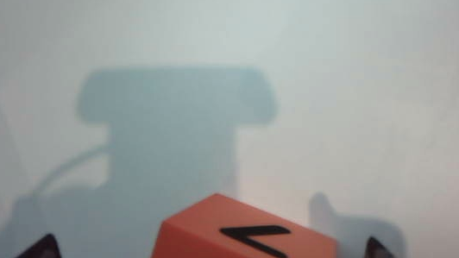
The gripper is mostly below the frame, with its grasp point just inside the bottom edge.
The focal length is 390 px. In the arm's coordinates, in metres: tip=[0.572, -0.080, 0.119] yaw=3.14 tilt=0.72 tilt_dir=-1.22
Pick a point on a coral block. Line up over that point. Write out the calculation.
Coral block: at (240, 253)
Where the gripper would land: (229, 239)
Error right in the picture: about 0.004 m
Error up in the picture: about -0.003 m
Picture right, in the arm's axes = (cos(yaw), sin(yaw)) = (cos(3.14), sin(3.14)) = (-1.000, 0.002)
Picture up, in the arm's axes = (-sin(yaw), cos(yaw)) = (-0.002, -1.000)
Move = error right * picture right + error up * picture up = 0.004 * (-1.000, 0.002) + (-0.003) * (-0.002, -1.000) = (-0.004, 0.003) m
Goal = tip + move = (0.572, -0.080) + (-0.004, 0.003) = (0.568, -0.077) m
Length of the move = sqrt((-0.004)^2 + 0.003^2) = 0.005 m
Lined up before moving (within 0.02 m)? 0.005 < 0.02, so yes
